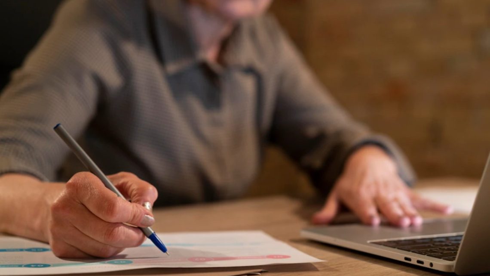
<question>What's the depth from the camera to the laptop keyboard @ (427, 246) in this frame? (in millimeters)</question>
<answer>848</answer>
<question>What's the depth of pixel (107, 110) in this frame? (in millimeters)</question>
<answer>1228</answer>
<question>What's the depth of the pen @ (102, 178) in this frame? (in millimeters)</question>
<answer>785</answer>
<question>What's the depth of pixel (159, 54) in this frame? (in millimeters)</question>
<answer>1266</answer>
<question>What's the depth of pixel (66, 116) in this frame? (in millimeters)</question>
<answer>1094</answer>
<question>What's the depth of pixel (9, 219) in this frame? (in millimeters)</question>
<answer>893</answer>
